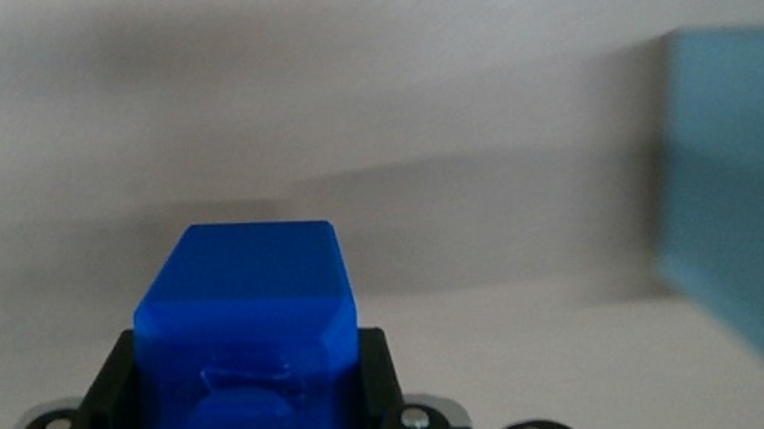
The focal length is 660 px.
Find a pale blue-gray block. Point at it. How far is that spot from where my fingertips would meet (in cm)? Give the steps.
Where the fingertips would meet: at (258, 345), depth ≈ 15.5 cm
Pale blue-gray block: at (756, 203), depth ≈ 18.8 cm
Ahead = object depth - fingertip depth = 18.8 - 15.5 = 3.3 cm
Right of the fingertips ≈ 14.1 cm
Down from the fingertips ≈ -2.9 cm
Distance = √(ahead² + right² + down²) = √(3.3² + 14.1² + (-2.9)²) = 14.8 cm
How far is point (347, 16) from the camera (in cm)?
22.8
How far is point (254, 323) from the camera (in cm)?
13.5
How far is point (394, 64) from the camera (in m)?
0.231
